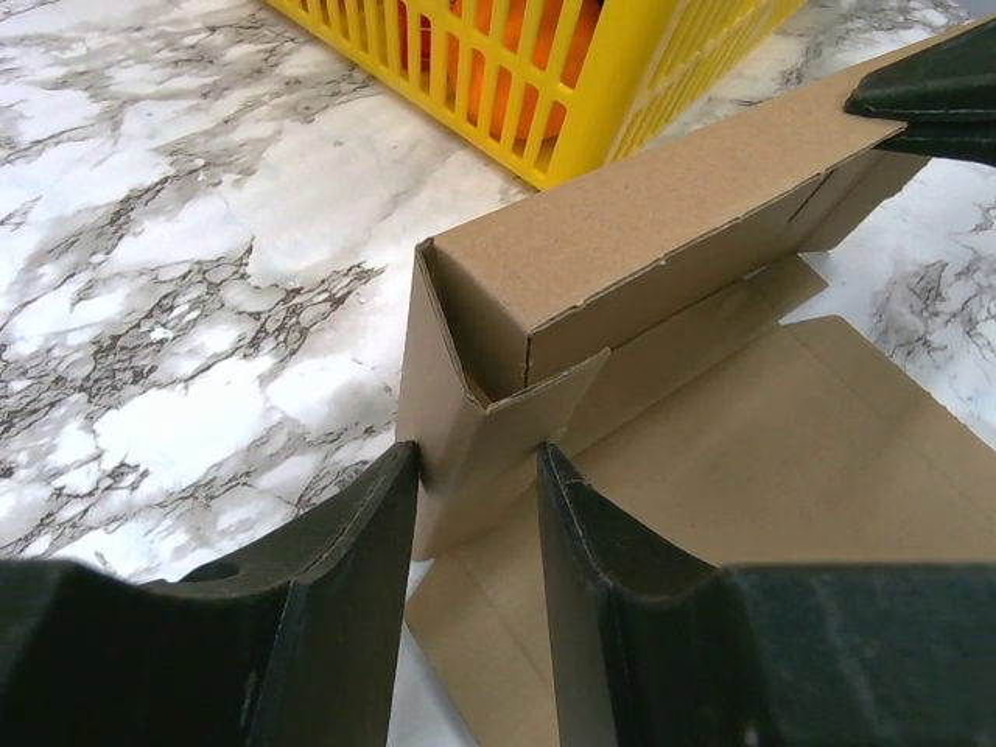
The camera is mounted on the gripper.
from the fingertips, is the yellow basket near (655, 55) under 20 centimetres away yes
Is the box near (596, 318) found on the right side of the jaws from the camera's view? yes
